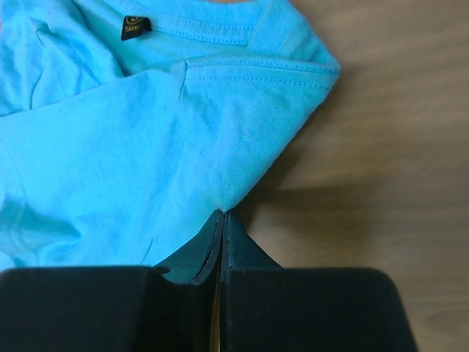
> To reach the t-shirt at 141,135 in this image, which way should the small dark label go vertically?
down
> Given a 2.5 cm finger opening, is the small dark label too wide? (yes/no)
no
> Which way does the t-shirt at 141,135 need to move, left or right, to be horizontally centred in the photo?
right
